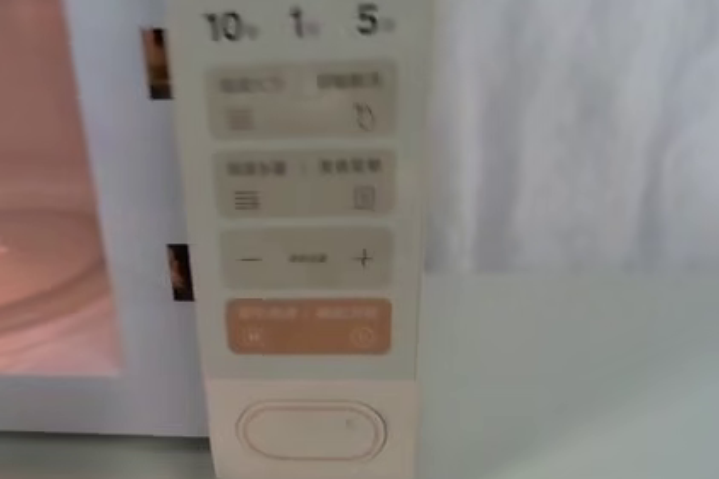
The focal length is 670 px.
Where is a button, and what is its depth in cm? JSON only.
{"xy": [309, 432], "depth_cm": 27.2}
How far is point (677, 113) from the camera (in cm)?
51.5
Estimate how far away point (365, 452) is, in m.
0.27
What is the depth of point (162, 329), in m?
0.26
